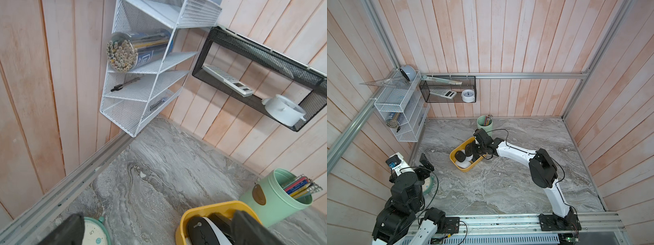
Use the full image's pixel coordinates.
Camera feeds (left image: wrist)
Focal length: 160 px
tool tip to the box at 181,227 along axis (metres) ... 0.168
the box at 181,227 left-right offset (metres) ... 0.053 right
Fingers up or down in cam image for the box at 181,227 ... down
